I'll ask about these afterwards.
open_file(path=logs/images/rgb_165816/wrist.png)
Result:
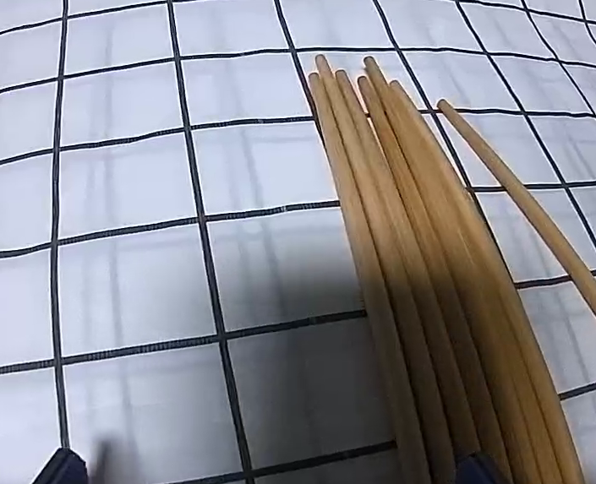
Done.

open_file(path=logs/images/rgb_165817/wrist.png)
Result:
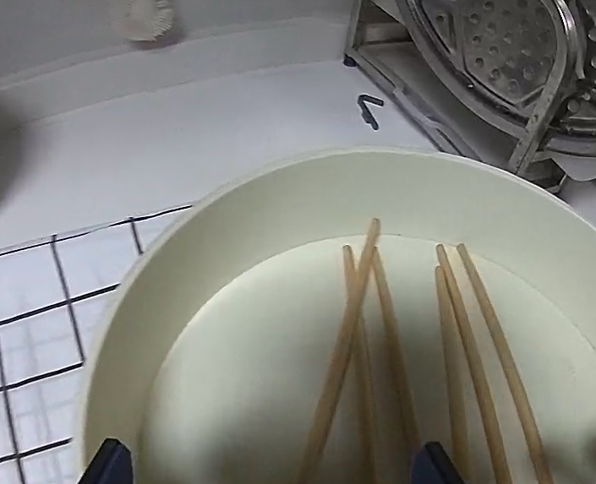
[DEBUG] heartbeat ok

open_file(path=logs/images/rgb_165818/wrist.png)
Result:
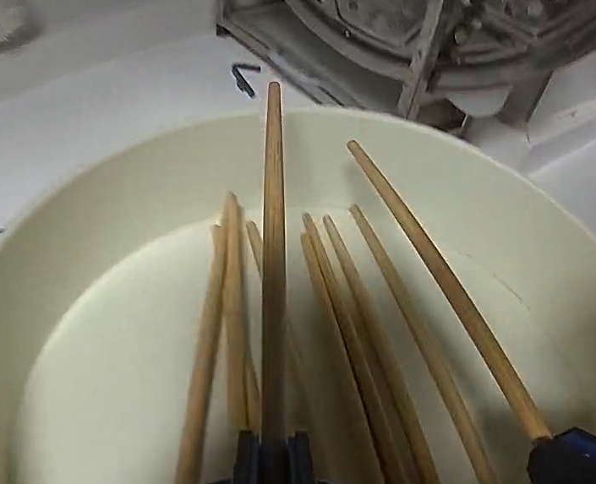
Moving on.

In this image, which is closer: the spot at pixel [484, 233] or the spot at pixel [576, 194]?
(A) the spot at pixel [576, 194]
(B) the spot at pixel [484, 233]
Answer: (B) the spot at pixel [484, 233]
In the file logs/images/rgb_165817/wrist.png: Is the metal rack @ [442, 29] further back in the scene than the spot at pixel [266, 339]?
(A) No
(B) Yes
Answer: (B) Yes
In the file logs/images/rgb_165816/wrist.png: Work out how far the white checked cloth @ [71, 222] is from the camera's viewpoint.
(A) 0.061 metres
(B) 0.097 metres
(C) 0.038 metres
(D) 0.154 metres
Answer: (D) 0.154 metres
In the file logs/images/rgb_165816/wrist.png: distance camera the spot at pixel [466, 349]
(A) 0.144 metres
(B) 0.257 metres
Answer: (A) 0.144 metres
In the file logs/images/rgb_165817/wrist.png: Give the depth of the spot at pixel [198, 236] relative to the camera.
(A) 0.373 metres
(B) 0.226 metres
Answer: (B) 0.226 metres
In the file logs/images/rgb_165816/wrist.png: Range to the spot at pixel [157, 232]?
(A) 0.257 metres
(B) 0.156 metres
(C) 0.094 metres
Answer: (B) 0.156 metres
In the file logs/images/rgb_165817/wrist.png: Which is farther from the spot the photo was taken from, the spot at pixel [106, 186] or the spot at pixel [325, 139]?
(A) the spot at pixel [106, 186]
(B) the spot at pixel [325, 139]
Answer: (B) the spot at pixel [325, 139]
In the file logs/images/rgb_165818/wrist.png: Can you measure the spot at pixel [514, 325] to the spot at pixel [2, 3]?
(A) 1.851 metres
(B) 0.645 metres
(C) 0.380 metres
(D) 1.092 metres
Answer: (C) 0.380 metres
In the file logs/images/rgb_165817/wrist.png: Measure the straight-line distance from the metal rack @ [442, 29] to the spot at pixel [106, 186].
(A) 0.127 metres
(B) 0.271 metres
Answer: (B) 0.271 metres
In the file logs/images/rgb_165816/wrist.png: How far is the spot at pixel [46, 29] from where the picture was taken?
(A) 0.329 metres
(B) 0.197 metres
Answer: (B) 0.197 metres
